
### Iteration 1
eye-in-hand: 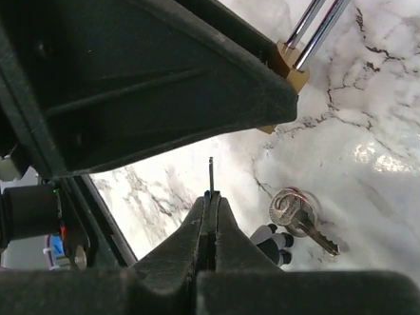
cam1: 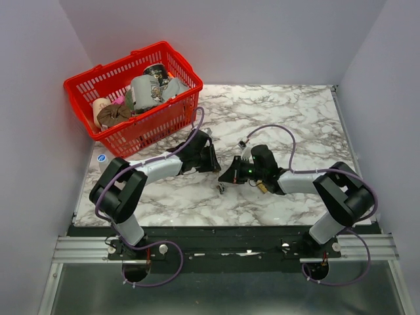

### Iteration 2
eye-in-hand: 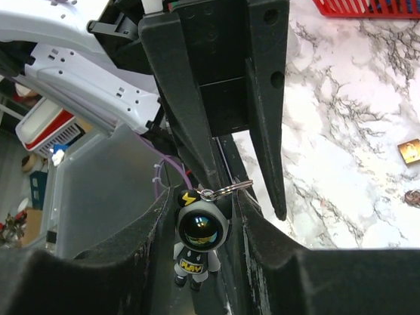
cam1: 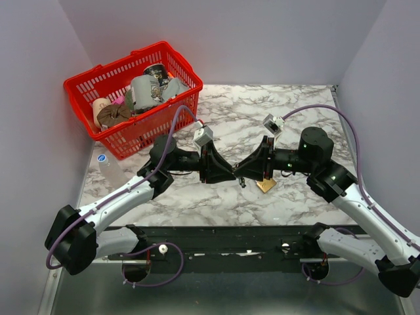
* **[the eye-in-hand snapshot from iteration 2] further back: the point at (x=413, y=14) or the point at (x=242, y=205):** the point at (x=413, y=14)
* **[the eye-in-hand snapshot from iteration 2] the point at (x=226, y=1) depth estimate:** 150 mm
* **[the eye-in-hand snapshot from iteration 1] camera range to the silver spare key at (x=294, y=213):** 182 mm
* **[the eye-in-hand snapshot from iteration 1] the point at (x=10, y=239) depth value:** 419 mm
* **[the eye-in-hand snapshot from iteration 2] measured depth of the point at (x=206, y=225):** 141 mm
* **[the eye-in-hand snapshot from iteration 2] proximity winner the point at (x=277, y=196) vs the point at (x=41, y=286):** the point at (x=41, y=286)
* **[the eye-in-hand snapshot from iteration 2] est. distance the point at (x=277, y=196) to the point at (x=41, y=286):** 146 mm
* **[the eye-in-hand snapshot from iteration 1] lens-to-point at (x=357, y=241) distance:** 159 mm
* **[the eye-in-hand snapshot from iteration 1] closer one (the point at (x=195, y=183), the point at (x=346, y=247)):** the point at (x=346, y=247)
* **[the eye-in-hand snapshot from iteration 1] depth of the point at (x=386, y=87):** 145 mm
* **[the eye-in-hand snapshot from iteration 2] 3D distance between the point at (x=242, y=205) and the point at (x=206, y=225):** 33 mm
